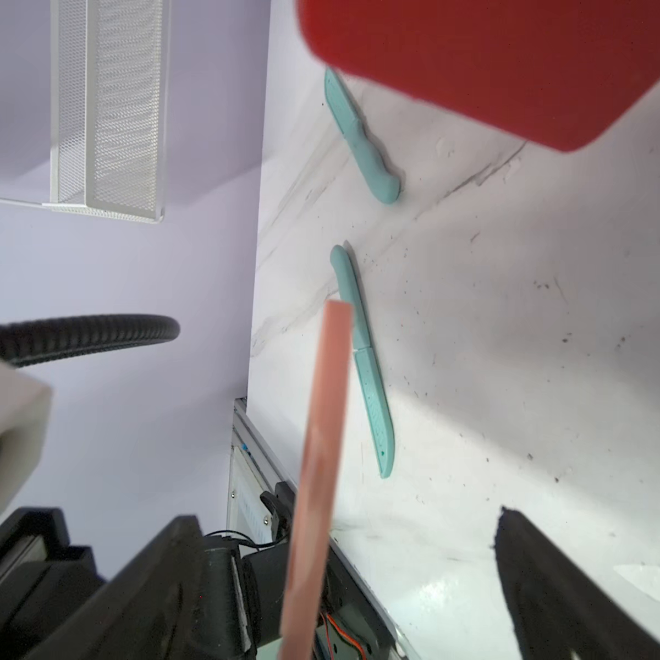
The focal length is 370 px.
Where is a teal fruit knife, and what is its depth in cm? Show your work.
Pixel: (369, 374)
Opposite edges: (339, 245), (391, 472)
Size in pixels = √((391 - 339)² + (472 - 245)²) = 233 px
Real size ≈ 17.0 cm
Distance = focal length × real size / size in pixels = 370 × 17.0 / 233 = 27.0 cm
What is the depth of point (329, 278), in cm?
33.9
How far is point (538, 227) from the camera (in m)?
0.17
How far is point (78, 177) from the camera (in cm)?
41.7
